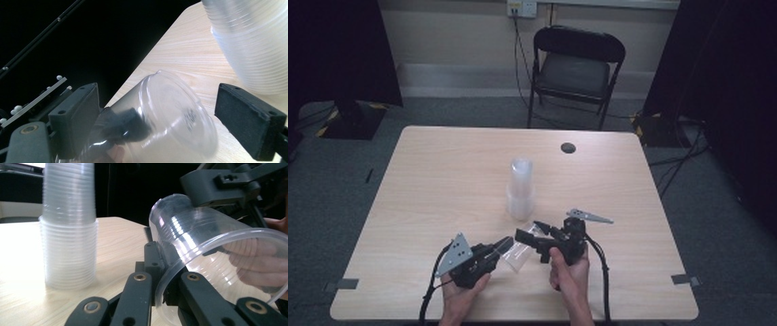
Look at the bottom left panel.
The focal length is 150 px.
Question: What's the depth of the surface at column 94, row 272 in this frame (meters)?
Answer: 0.231 meters

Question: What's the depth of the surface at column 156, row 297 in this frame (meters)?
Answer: 0.080 meters

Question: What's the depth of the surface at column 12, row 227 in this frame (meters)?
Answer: 0.373 meters

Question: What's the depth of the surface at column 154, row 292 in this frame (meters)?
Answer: 0.080 meters

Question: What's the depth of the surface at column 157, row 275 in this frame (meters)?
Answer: 0.078 meters

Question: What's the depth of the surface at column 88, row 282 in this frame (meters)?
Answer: 0.218 meters

